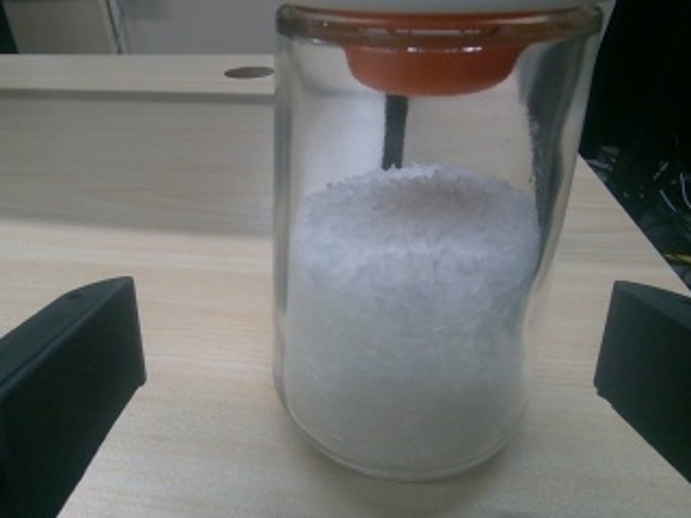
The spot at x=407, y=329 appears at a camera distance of 78 mm.
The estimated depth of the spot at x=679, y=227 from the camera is 1198 mm.
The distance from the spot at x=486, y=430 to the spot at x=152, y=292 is 113 mm.
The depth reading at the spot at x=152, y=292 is 154 mm.
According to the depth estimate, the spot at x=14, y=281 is 159 mm from the camera.
